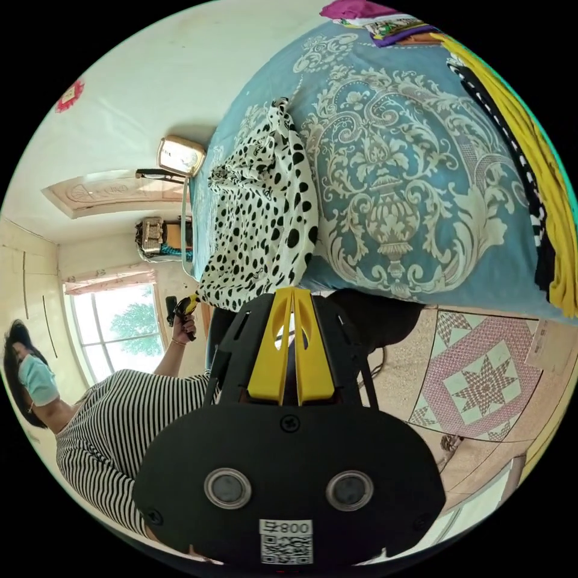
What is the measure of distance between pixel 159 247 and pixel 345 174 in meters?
2.81

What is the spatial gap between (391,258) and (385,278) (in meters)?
0.03

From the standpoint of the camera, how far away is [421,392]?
1.754 ft

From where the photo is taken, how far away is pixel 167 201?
1.76m

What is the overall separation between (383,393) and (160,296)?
3.67 meters

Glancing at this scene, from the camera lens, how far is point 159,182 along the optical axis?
1.21m

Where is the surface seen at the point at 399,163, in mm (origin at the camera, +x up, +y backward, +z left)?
(168, -151, -142)

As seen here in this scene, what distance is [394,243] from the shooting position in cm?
17.8

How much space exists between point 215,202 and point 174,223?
234.6cm

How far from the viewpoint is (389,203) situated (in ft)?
0.57

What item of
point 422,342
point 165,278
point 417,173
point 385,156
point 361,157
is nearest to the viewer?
point 417,173

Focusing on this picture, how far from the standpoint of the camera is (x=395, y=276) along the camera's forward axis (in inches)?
7.40

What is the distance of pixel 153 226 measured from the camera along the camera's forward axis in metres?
1.88

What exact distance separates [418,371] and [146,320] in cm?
412.6

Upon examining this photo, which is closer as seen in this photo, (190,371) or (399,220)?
(399,220)

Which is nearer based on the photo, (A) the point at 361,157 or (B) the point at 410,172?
(B) the point at 410,172

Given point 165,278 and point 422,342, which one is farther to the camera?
point 165,278

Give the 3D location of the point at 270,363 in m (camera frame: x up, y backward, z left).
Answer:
(-0.031, -0.069, 0.009)

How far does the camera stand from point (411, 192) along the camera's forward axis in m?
0.15

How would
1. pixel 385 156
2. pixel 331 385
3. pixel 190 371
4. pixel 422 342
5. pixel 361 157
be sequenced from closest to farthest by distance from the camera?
1. pixel 331 385
2. pixel 385 156
3. pixel 361 157
4. pixel 422 342
5. pixel 190 371

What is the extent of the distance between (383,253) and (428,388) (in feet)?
2.42

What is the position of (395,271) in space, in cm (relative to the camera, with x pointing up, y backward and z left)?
(2.7, -18.5, -13.1)

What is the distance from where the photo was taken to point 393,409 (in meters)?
0.64
